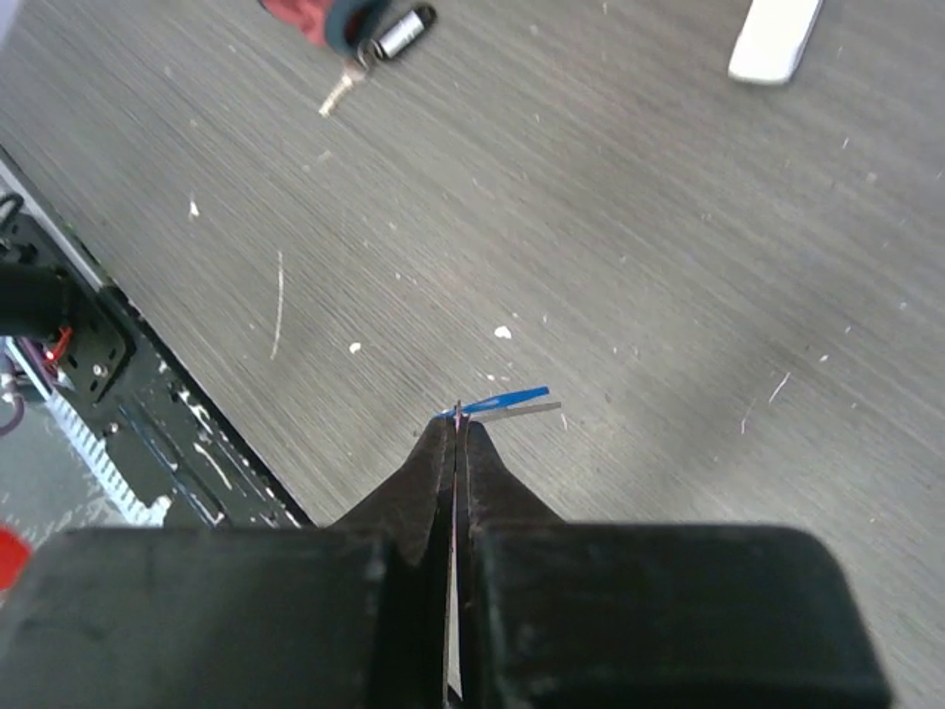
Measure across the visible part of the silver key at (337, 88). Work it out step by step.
True size ≈ 4.0 cm
Endpoints: (321, 104), (362, 64)
Size in the image = √((362 − 321)² + (104 − 64)²) = 57 px
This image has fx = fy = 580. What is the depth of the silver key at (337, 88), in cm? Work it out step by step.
Depth = focal length × true size / size in the image = 580 × 4.0 / 57 = 40.7 cm
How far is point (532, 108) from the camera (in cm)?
34.9
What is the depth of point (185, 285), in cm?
45.9
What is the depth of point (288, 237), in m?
0.419
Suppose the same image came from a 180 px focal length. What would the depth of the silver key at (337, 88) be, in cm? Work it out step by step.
Depth = focal length × true size / size in the image = 180 × 4.0 / 57 = 12.6 cm
